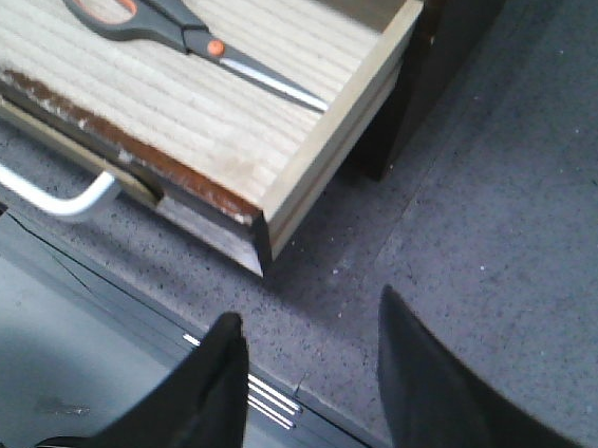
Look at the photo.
Which one is deeper in the image, pixel 352,312 or pixel 167,423?
A) pixel 352,312 B) pixel 167,423
A

Okay, pixel 447,202 versus pixel 10,365: which one's closer to the camera?
A) pixel 10,365 B) pixel 447,202
B

Estimate the camera's range to pixel 451,414.
A) 7 centimeters B) 4 centimeters
A

Between pixel 423,230 and pixel 10,365, what's the distance?
A) 444 centimeters B) 224 centimeters C) 57 centimeters D) 113 centimeters
D

Where along the depth axis is pixel 423,230, counting from the camera?
A) 41 centimeters B) 23 centimeters
A

how far away is pixel 447,202 from pixel 167,423
A) 10 centimeters B) 37 centimeters C) 19 centimeters D) 5 centimeters
B

